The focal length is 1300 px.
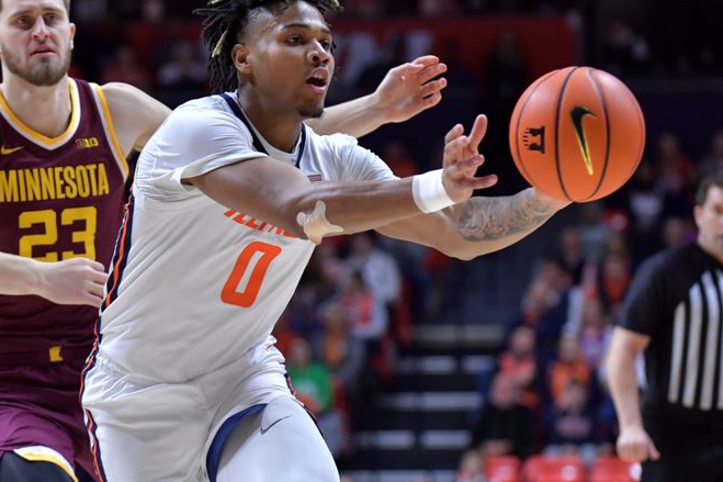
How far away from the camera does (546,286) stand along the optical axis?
12315mm

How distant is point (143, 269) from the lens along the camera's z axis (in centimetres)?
431

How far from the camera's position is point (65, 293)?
14.3 feet

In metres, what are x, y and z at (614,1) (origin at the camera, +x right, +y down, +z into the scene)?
(3.08, -2.91, 15.86)

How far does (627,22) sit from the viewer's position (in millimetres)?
15802

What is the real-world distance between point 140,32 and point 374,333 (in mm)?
5630

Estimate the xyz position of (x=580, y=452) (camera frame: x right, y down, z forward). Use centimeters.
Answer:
(178, 172, 1067)

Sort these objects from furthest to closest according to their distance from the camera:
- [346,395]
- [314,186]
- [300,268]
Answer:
[346,395] > [300,268] > [314,186]

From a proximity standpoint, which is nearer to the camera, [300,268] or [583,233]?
[300,268]

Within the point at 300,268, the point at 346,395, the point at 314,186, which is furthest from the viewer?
the point at 346,395

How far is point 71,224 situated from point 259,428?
1302 millimetres

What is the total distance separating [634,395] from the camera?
608 cm

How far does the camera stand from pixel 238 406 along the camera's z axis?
4323 mm

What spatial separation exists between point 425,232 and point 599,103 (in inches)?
29.7

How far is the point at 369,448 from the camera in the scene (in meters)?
12.3

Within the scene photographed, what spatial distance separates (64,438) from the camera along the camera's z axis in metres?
4.78

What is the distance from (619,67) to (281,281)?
35.9 ft

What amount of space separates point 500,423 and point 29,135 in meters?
6.97

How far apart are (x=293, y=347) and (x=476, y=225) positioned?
8.09 metres

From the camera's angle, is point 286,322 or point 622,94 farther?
point 286,322

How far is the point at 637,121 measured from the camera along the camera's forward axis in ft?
13.0

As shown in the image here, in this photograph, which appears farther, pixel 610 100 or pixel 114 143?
pixel 114 143

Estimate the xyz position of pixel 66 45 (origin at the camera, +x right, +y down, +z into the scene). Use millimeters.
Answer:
(-1160, -767, 5093)
